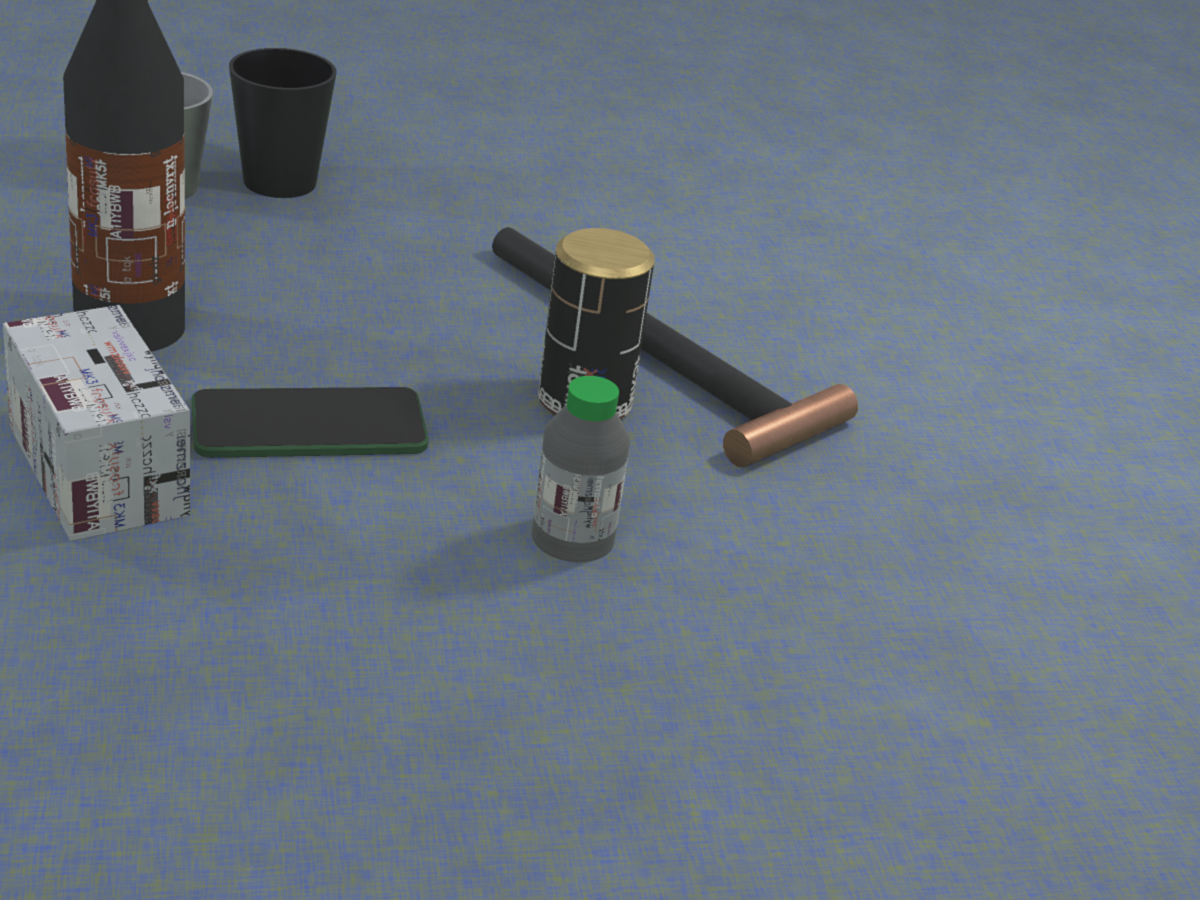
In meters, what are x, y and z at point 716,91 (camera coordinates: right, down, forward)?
(0.114, -0.351, 1.777)

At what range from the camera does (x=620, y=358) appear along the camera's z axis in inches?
47.82

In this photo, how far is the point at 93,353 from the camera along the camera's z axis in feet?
3.606

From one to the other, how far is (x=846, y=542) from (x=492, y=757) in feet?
1.031

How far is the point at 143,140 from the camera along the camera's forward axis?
1.166m

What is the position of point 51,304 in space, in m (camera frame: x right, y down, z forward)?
(-0.390, -0.104, 1.291)

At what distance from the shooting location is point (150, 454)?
1.065 m

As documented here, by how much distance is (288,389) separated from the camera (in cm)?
122.1

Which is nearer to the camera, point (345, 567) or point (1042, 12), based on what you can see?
point (345, 567)

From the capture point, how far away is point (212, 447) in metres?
1.154

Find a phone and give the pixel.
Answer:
(307, 422)

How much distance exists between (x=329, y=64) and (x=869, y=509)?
58.8 cm

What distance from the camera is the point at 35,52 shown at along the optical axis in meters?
1.656

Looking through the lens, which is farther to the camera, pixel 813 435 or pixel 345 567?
pixel 813 435

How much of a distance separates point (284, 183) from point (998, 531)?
2.104ft

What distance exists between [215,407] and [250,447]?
0.167 ft

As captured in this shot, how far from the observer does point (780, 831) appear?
94.2cm

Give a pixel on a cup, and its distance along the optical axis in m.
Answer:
(281, 118), 1.424 m

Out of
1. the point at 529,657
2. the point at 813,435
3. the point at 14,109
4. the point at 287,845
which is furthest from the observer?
the point at 14,109
